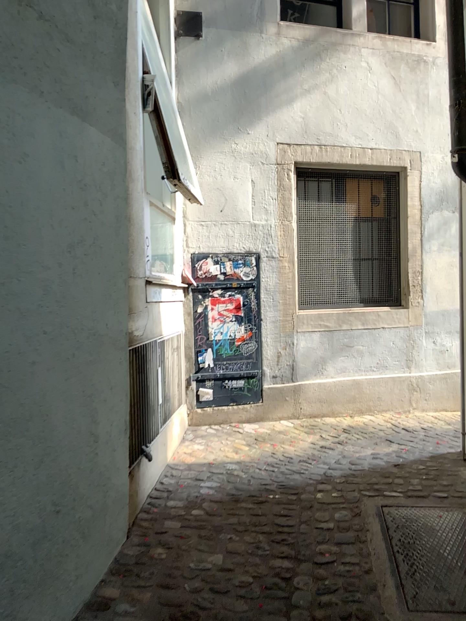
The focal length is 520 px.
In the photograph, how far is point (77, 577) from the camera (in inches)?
79.3

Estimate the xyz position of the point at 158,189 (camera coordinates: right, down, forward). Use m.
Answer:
(-0.51, -0.80, 3.47)

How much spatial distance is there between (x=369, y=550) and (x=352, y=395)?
231cm

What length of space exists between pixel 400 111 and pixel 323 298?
1.85m

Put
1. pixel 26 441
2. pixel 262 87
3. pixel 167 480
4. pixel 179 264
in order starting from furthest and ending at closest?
pixel 262 87 → pixel 179 264 → pixel 167 480 → pixel 26 441

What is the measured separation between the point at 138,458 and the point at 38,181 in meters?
1.52

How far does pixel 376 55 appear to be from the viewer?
15.1 ft

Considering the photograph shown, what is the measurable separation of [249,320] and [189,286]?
1.92ft

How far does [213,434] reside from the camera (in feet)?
12.9

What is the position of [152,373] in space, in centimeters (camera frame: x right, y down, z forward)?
(-50, 40, 322)

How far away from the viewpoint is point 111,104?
2.36 m

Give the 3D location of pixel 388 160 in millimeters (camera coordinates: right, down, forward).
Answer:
(1386, -1334, 4652)

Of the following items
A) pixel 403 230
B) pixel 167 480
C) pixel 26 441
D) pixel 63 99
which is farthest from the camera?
pixel 403 230

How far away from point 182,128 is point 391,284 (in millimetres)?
2302

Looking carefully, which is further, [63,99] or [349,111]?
[349,111]

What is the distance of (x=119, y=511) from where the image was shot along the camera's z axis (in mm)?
2426

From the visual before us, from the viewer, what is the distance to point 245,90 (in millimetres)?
4254

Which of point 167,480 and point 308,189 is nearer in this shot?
point 167,480

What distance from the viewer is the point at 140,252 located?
291cm

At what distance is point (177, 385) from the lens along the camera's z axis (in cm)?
384

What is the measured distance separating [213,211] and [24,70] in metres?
2.54

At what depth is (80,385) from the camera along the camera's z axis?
2053 mm

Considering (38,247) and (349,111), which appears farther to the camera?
(349,111)
